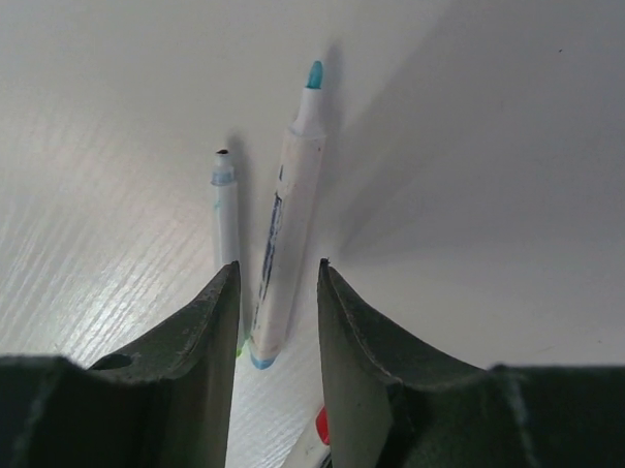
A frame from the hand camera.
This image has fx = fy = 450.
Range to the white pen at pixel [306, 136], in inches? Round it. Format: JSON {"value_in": 5}
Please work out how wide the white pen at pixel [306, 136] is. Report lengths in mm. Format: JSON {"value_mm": 13}
